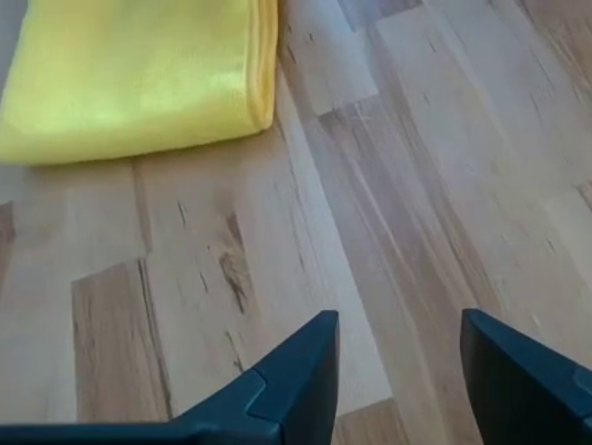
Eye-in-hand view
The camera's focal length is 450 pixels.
which way to nudge the arm for the yellow towel at column 134, row 75, left or right
Use a full sentence.
Compared with the jaws, the yellow towel at column 134, row 75 is off to the left.
